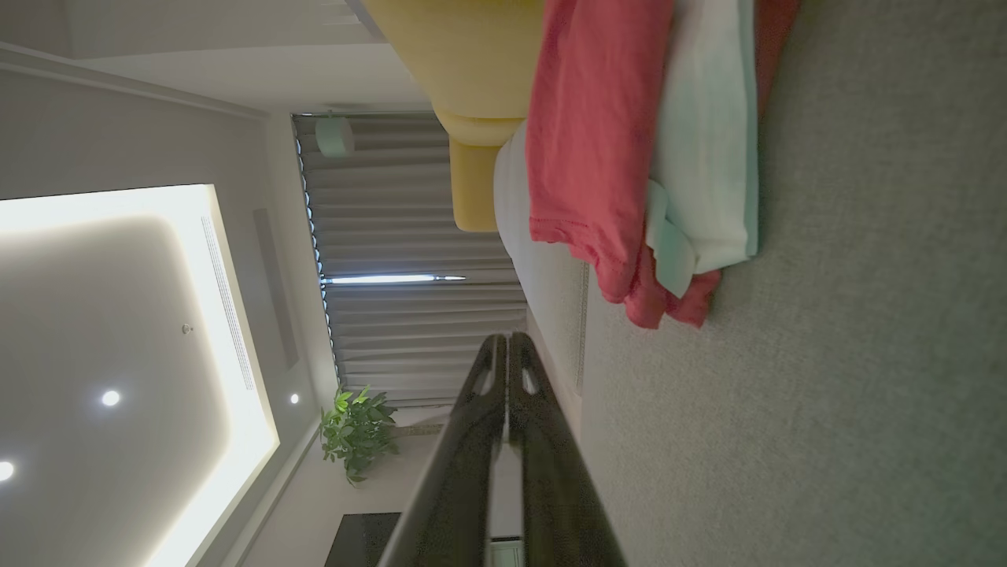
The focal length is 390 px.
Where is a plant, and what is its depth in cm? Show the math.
Position in the image: (358, 424)
Opposite edges: (325, 438), (391, 432)
Size in pixels = sqrt((391 - 325)**2 + (438 - 432)**2) = 66 px
True size ~ 56.1 cm
Depth = focal length * true size / size in pixels = 390 * 56.1 / 66 = 331.5 cm
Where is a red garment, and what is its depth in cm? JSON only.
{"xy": [599, 73], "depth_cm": 16.3}
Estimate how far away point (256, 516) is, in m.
2.90
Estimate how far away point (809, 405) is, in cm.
13.2
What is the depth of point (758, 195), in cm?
15.0
